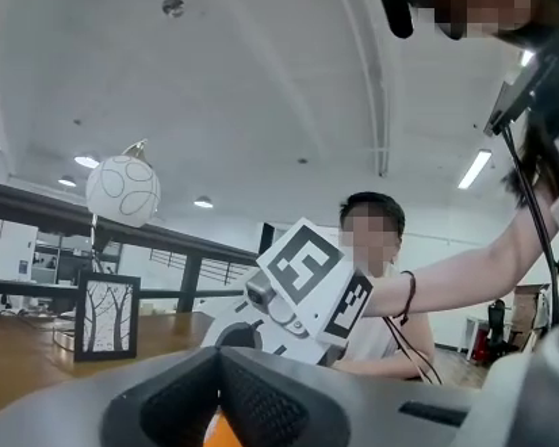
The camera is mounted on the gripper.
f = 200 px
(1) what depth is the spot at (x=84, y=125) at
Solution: 2669 mm
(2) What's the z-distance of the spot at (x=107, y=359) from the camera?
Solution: 211 mm
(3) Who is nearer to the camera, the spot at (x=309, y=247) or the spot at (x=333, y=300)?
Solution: the spot at (x=333, y=300)
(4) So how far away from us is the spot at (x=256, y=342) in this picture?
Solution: 168 mm
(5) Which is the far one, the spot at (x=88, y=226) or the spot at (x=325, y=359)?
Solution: the spot at (x=88, y=226)
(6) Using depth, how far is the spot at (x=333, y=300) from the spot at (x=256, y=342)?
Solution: 85 mm
